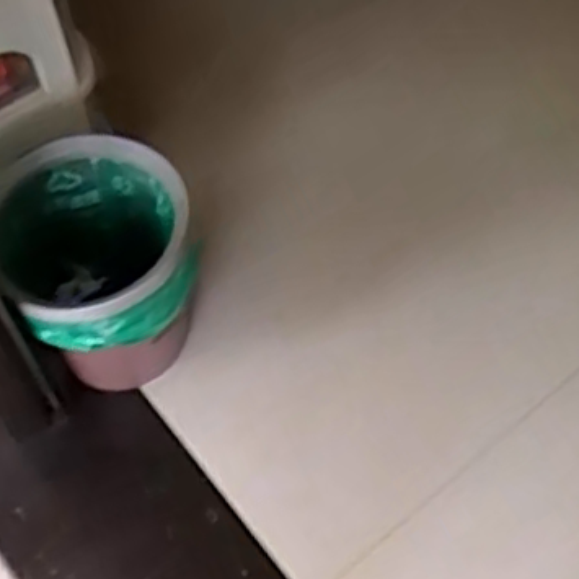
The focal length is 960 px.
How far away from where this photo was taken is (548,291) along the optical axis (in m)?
1.521

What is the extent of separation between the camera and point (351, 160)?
5.597ft

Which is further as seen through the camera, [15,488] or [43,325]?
[15,488]

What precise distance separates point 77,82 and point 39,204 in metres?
0.209

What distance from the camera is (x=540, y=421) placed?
55.08 inches

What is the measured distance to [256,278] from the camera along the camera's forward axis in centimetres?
156.9

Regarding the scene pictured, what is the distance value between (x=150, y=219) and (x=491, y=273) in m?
0.579

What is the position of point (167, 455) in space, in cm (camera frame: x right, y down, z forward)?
(-17.6, 23.8, 139.9)

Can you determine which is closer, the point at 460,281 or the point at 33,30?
the point at 33,30

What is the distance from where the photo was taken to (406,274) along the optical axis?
62.81 inches

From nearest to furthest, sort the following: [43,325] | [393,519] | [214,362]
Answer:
1. [43,325]
2. [393,519]
3. [214,362]

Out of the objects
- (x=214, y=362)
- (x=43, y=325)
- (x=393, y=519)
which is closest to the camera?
(x=43, y=325)

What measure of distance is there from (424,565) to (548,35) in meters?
1.301

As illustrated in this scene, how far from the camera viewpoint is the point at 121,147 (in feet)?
4.191

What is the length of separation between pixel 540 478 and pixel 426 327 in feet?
0.970

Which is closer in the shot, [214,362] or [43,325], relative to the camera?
[43,325]

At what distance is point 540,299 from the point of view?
1.517 m

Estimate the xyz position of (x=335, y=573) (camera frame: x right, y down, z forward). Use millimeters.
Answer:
(61, 374, 1296)

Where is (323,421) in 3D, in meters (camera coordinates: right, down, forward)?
(0.051, 0.193, 1.425)

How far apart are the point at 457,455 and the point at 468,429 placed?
4.7 centimetres

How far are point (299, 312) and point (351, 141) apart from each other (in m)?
0.366

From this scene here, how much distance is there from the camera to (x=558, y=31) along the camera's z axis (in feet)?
7.014

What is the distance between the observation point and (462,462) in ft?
4.507
